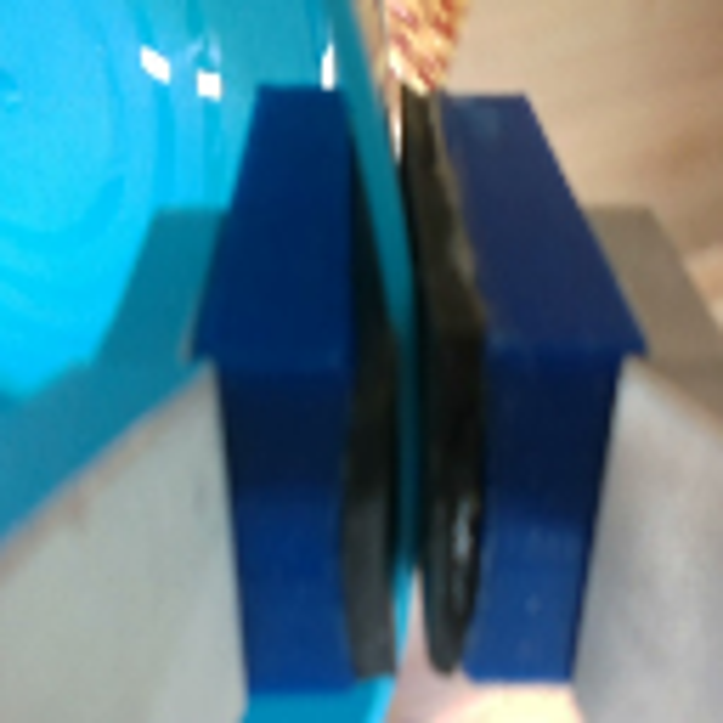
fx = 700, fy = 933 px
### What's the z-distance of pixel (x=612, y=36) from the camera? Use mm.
426 mm

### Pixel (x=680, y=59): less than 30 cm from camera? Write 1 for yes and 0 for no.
0

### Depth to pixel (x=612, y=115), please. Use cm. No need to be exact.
45 cm

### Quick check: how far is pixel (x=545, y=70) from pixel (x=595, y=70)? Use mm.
36 mm

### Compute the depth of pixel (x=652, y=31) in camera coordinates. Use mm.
432 mm

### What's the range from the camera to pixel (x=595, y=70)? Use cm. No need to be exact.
43 cm

